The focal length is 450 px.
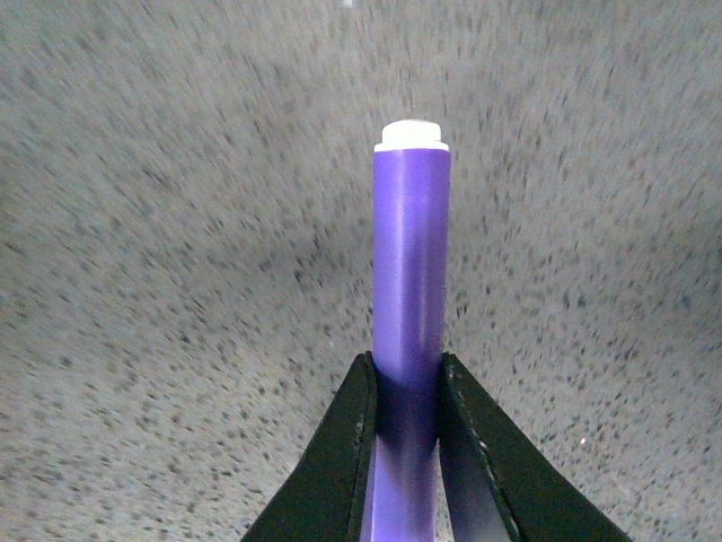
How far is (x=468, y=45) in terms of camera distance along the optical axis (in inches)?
6.02

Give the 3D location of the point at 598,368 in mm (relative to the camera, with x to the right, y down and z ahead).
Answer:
(79, 30, 149)

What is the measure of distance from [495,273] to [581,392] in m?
0.049

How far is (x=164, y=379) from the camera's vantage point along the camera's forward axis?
0.137m

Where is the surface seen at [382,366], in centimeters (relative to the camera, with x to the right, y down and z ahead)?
(0.4, 1.8, 9.1)

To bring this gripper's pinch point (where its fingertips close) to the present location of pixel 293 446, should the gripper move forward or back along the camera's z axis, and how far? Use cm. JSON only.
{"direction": "forward", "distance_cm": 3.7}

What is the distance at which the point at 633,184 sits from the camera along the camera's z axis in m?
0.155

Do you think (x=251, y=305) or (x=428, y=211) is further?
(x=251, y=305)

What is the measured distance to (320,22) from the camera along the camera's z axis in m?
0.149

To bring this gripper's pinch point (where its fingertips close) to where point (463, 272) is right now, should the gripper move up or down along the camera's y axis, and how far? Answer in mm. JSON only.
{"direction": "up", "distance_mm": 23}

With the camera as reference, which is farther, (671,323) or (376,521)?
(671,323)

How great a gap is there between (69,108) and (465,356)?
0.484 feet

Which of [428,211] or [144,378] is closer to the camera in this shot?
[428,211]

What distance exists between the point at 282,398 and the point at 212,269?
0.045 m

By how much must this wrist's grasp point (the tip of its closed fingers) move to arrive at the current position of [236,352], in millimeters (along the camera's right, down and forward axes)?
(-47, 2, 38)

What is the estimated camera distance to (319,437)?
0.072m

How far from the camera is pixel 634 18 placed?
0.159 metres

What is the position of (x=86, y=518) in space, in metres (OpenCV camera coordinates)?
(-0.081, 0.071, 0.131)

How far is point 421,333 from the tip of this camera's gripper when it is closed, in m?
0.017

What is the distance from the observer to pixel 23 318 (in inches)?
5.29

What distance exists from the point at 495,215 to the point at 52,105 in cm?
14.5

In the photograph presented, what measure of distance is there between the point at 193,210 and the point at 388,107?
0.234 ft

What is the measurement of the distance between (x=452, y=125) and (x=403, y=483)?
4.40 inches

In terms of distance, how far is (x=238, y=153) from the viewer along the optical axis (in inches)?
5.63

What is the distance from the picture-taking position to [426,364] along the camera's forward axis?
0.293 feet
